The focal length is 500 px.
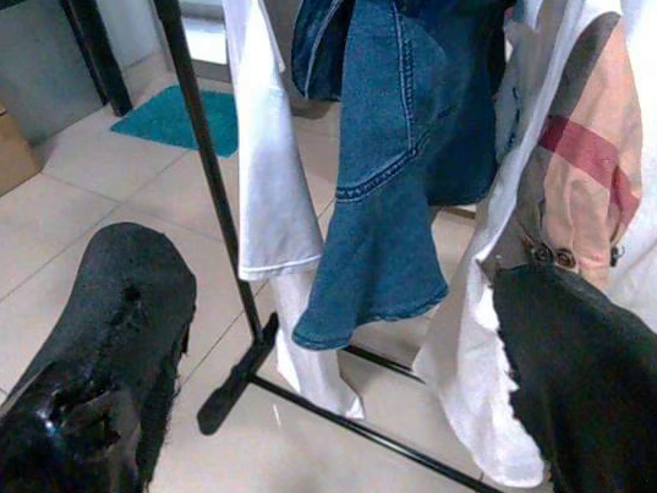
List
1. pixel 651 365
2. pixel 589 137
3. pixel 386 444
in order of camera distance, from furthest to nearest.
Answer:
pixel 386 444, pixel 589 137, pixel 651 365

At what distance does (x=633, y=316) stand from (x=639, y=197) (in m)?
0.289

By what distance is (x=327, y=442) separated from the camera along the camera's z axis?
816 millimetres

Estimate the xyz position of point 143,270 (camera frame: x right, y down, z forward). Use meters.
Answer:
(-0.030, 0.004, 0.078)

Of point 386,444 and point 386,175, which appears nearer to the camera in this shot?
point 386,175

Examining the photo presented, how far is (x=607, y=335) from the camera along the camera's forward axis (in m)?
0.073

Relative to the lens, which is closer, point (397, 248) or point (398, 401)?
point (397, 248)

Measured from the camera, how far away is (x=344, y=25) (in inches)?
12.95

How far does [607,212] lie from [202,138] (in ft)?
1.575

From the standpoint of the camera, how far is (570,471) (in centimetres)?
7.9

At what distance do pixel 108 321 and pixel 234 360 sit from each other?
0.907 meters

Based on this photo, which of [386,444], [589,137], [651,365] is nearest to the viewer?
[651,365]

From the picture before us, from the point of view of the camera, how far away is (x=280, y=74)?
370 millimetres

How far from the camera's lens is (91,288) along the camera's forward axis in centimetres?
7.1

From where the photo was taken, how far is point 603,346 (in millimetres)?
73

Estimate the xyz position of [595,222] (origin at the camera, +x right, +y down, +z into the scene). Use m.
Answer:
(0.168, -0.016, 0.317)

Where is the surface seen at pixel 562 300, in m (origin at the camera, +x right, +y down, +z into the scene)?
(0.038, 0.009, 0.082)

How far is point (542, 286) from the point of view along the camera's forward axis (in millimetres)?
87

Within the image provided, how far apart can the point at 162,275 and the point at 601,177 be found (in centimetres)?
30.1

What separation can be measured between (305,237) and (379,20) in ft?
0.652

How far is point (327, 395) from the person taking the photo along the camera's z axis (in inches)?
30.79

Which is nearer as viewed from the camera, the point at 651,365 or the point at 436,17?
the point at 651,365
